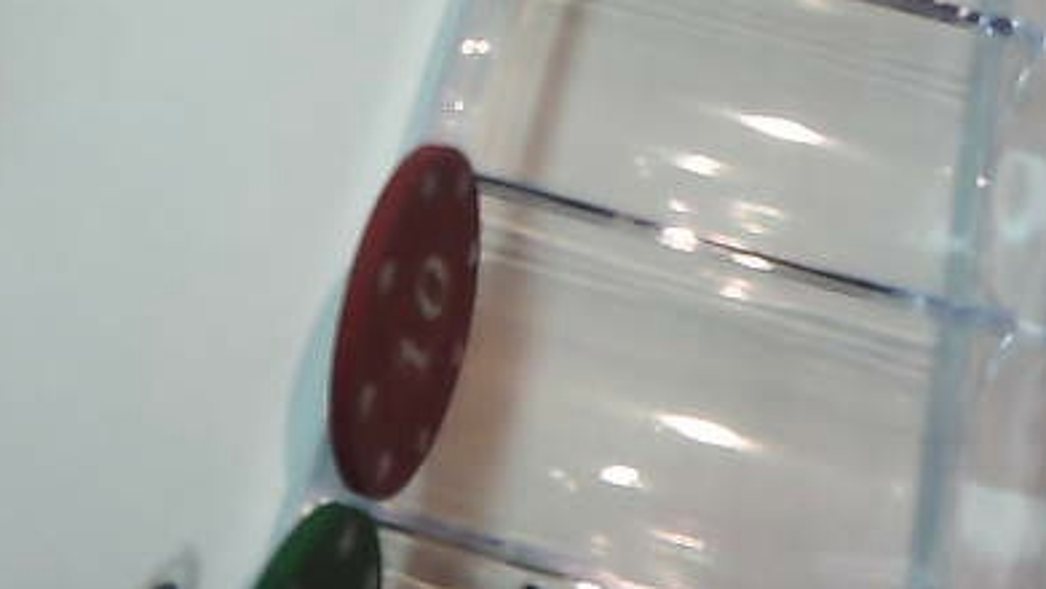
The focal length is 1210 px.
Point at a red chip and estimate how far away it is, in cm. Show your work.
Pixel: (415, 266)
Edges: (371, 496), (438, 147)
Size in pixels = √((438 - 371)² + (496 - 147)²) = 355 px
Physical size ≈ 3.6 cm
Depth = focal length · physical size / size in pixels = 1210 · 3.6 / 355 = 12.3 cm
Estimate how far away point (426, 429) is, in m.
0.14
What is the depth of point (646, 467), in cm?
14.6
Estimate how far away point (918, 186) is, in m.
0.16
